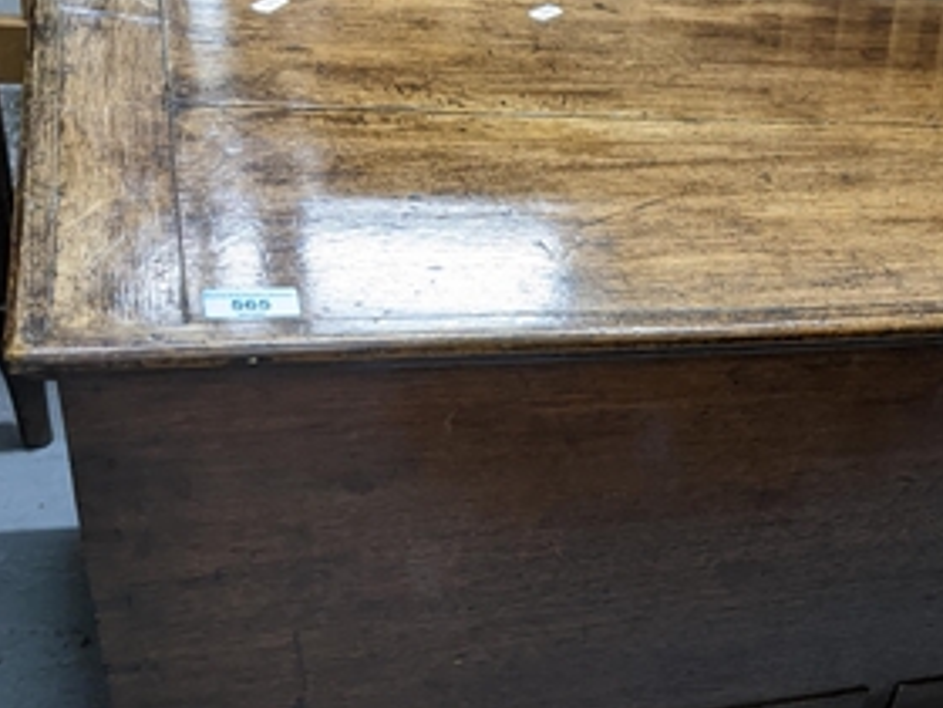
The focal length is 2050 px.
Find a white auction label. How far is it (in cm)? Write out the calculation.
Location: (250, 305)
Edge pixels: (203, 305), (301, 305)
Size in pixels = 301 − 203 = 98 px
Actual size ≈ 5.7 cm
Depth = focal length × actual size / size in pixels = 2050 × 5.7 / 98 = 119.2 cm
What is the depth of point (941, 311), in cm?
131.9
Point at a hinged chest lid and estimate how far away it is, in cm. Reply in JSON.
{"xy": [685, 163], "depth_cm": 140.6}
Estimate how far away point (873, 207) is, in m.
1.407
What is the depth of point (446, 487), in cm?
131.2
